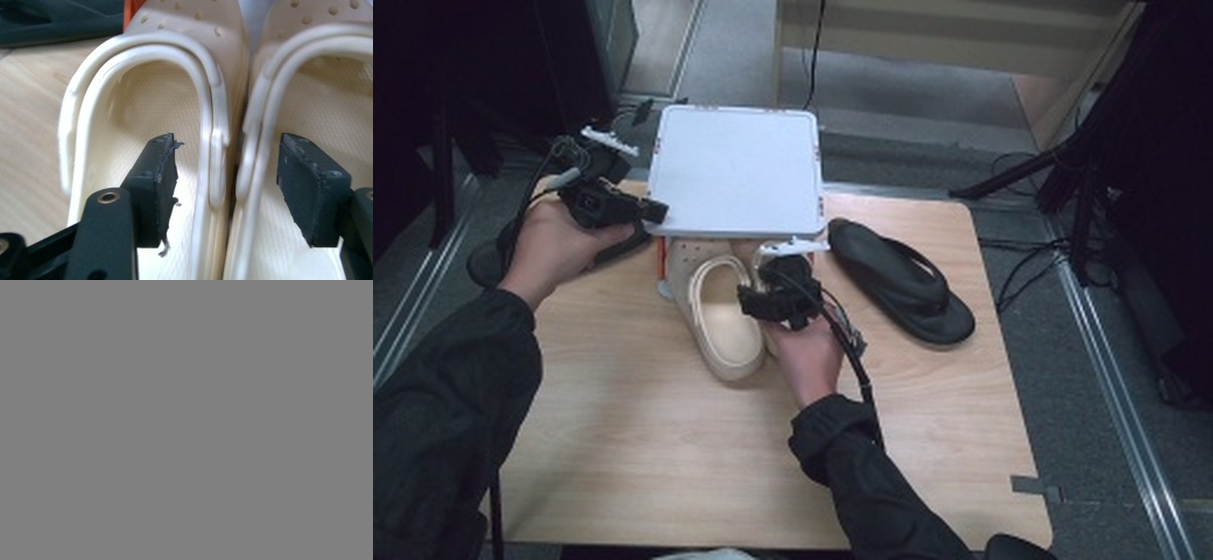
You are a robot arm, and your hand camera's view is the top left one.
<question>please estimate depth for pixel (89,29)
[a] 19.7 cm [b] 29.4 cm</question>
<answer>b</answer>
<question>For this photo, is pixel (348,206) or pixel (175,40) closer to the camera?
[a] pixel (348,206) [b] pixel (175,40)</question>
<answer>a</answer>
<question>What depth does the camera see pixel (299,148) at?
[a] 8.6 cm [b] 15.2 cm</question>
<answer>a</answer>
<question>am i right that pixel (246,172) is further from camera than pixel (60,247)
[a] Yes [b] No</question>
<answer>a</answer>
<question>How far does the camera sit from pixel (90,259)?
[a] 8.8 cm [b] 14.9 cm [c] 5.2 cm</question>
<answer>c</answer>
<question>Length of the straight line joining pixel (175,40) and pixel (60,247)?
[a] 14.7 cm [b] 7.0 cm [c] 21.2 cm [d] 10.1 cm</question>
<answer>d</answer>
